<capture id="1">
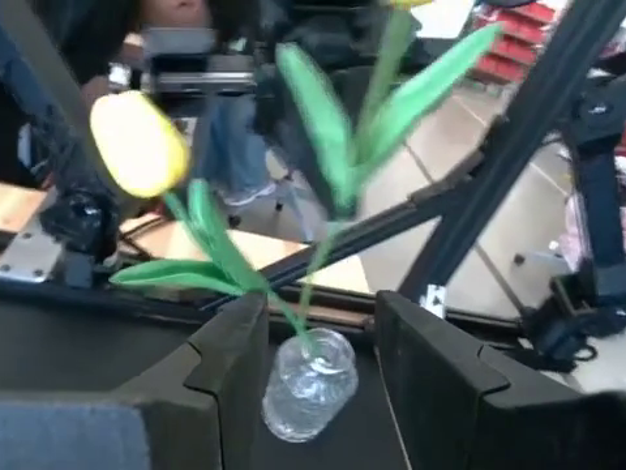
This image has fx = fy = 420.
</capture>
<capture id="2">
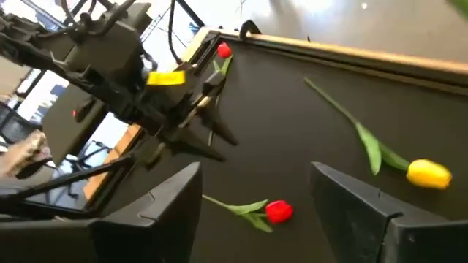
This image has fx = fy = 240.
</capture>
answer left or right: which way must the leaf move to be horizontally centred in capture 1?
Right.
